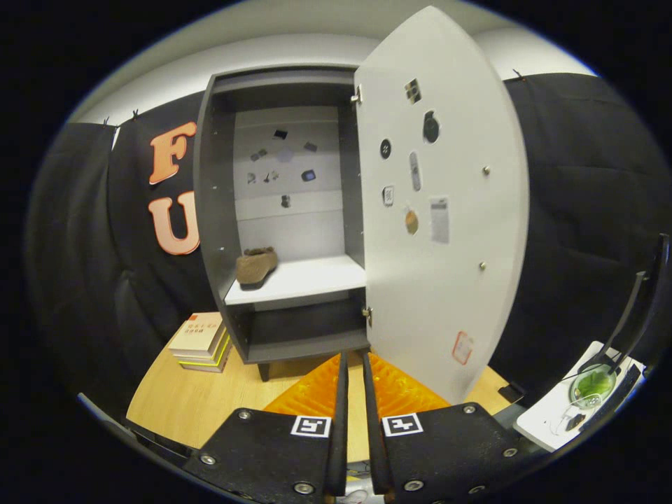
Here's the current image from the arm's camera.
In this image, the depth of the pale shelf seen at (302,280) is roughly 21 in.
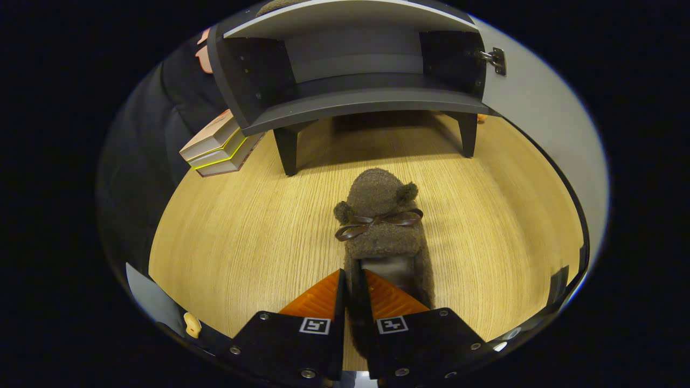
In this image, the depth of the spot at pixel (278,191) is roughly 10 in.
